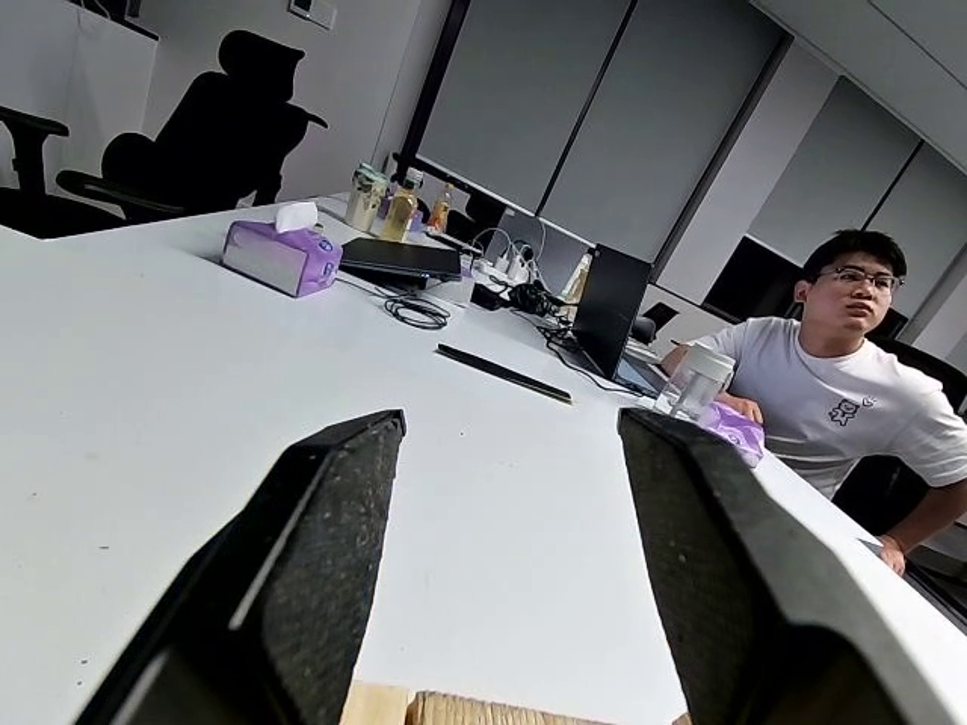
<question>Would tapping the tissue box seen at column 296, row 263 from the left move it closer to the middle of the image?
[A] yes [B] no</question>
<answer>A</answer>
<question>To set a cup down right next to the tissue box seen at column 296, row 263, which side of the image should it go on, right or left?
[A] left [B] right</question>
<answer>A</answer>
